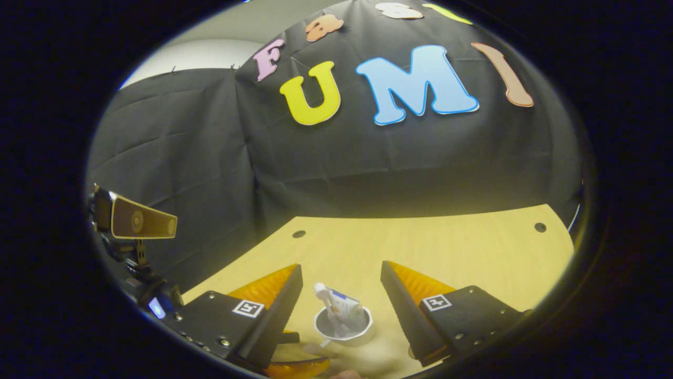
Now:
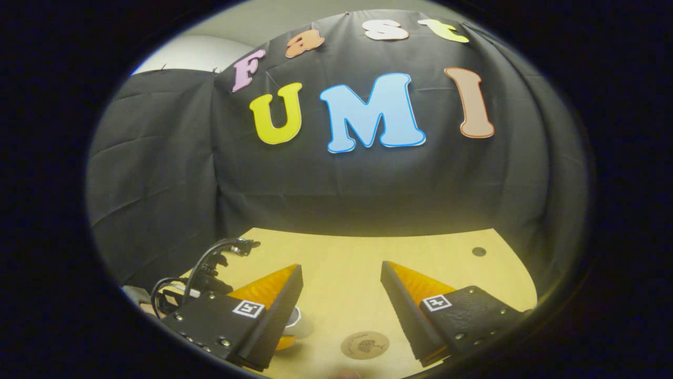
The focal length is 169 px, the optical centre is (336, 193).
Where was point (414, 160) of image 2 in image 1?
[471, 127]
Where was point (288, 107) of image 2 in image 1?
[323, 85]
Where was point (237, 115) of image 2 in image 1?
[268, 102]
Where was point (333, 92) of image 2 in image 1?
[370, 65]
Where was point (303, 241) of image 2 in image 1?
[356, 227]
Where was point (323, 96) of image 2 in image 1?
[359, 69]
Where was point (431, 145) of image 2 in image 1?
[485, 112]
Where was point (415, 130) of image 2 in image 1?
[466, 96]
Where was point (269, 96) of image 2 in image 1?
[300, 77]
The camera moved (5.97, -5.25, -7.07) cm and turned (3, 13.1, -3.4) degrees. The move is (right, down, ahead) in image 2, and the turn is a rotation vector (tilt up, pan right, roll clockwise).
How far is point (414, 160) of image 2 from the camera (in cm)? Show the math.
In image 1: (471, 127)
Lens distortion: too large to triangulate
Estimated depth ≈ 50.4 cm
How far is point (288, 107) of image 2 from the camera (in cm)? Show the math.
In image 1: (323, 85)
Lens distortion: too large to triangulate
Estimated depth ≈ 63.7 cm
